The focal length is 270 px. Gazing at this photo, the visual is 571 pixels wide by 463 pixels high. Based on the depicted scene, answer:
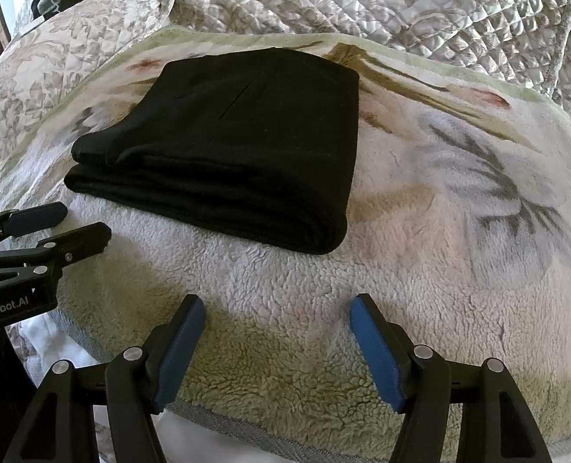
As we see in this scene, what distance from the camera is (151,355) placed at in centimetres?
6.9

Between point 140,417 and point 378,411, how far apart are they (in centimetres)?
8.8

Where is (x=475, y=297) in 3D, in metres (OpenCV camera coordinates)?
(0.096, 0.033, 0.107)

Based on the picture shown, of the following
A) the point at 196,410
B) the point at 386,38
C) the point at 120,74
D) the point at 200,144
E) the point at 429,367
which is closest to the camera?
the point at 429,367

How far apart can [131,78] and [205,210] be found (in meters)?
0.316

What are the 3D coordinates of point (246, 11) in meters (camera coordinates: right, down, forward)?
(-0.069, -0.415, 0.375)

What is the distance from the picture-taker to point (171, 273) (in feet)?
0.411

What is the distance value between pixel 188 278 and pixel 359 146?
5.51 inches

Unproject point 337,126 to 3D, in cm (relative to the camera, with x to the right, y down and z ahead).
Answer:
(3.2, -6.3, 15.2)

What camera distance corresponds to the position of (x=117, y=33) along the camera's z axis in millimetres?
320

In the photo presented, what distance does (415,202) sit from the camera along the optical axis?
144 millimetres

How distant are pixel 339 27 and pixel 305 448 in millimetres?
523

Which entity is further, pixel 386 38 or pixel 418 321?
pixel 386 38

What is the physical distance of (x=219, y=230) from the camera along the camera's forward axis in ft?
0.444

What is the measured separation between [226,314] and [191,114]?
0.127 m

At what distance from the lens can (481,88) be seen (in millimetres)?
250

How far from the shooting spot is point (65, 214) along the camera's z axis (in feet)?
0.507

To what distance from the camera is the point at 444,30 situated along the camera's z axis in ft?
0.930

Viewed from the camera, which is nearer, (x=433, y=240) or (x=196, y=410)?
(x=196, y=410)

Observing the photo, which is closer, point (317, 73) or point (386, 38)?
point (317, 73)

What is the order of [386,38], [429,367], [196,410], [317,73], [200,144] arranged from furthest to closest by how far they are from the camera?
[386,38], [317,73], [200,144], [196,410], [429,367]

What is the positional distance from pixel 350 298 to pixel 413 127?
15.8 centimetres

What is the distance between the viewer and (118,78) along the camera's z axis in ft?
0.964
